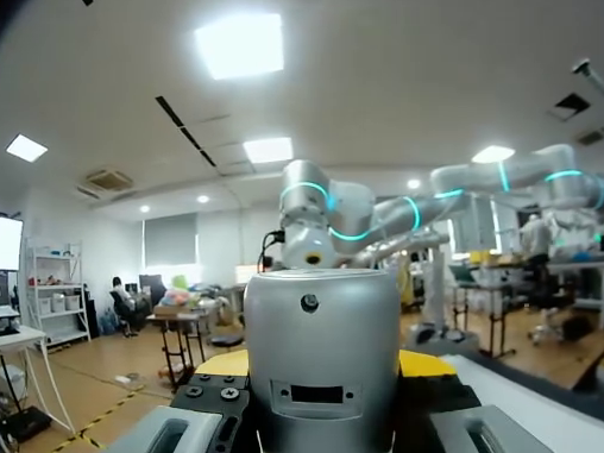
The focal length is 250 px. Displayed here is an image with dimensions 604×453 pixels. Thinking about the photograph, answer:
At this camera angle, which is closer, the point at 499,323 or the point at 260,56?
the point at 260,56

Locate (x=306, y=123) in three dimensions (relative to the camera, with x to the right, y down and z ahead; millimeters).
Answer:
(26, -1189, 2727)

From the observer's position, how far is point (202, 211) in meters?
4.94

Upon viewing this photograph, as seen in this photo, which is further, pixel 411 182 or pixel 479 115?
pixel 411 182

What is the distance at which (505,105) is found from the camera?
6.390 ft

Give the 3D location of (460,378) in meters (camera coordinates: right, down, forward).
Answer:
(0.342, 0.334, 0.397)

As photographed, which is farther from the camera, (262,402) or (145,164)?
(145,164)

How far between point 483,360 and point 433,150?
144.68 inches

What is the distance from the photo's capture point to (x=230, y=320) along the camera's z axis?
356.1 centimetres

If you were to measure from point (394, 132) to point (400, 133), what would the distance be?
0.10 metres

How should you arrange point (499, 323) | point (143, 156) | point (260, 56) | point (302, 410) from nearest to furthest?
point (302, 410), point (260, 56), point (499, 323), point (143, 156)

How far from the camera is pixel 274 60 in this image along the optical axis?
163.4cm

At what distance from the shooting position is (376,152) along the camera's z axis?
352.9 cm

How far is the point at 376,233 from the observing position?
1.981 ft

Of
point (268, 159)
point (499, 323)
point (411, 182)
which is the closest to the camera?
point (499, 323)

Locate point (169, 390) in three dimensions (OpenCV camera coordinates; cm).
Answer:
(-129.5, 147.6, 174.2)

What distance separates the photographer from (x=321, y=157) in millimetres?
3684

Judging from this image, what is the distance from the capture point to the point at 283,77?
193.5 centimetres

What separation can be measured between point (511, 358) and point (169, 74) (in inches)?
151.49

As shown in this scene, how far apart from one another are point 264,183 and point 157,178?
6.053ft

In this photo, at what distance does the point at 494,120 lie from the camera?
2.32m

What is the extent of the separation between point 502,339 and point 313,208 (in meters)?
2.32

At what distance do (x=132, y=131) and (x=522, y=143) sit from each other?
5443 millimetres
